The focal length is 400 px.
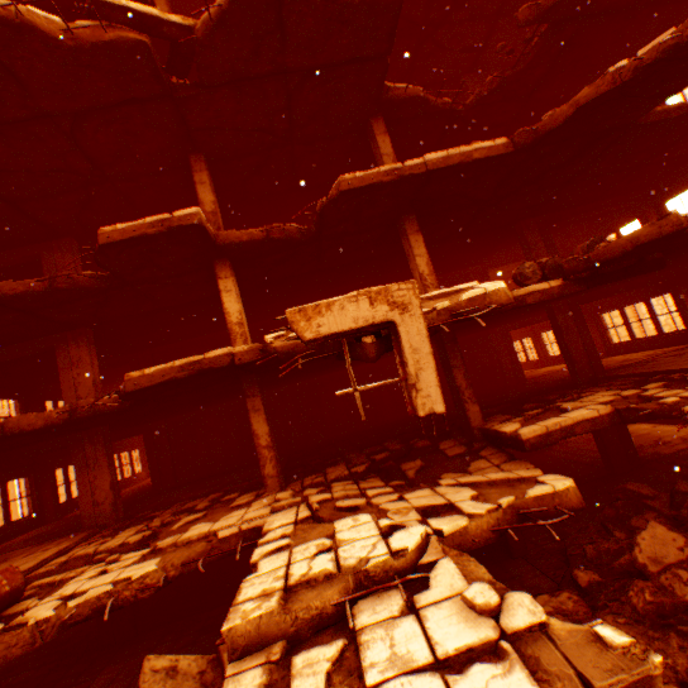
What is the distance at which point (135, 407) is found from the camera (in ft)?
33.9

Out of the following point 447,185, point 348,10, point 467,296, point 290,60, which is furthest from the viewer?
point 447,185

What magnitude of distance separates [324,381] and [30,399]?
470 inches

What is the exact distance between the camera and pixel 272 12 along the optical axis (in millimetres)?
7200

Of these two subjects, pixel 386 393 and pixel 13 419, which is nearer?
pixel 13 419

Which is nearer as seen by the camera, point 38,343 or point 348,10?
point 348,10

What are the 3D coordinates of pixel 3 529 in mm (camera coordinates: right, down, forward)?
(-11507, 6212, 14053)

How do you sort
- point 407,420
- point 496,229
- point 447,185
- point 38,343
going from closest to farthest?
point 447,185 < point 38,343 < point 496,229 < point 407,420

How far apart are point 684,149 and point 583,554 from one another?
11602 mm

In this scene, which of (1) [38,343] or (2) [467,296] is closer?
(2) [467,296]

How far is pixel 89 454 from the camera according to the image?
38.7 feet

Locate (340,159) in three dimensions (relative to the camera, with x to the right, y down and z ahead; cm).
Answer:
(-10, -587, 1255)

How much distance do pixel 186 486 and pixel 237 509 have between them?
7.24 m

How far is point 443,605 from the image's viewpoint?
363 centimetres

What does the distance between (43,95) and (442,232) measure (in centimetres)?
1060

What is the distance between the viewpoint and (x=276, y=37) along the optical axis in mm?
7763

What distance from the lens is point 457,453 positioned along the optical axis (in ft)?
31.1

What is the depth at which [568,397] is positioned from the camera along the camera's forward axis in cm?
1046

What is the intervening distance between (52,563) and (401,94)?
44.9ft

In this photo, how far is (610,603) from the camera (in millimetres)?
6633

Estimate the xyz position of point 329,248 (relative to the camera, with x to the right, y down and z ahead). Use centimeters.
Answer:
(-42, -278, 1156)

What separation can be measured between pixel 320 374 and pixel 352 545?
40.7ft

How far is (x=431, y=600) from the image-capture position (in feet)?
12.2
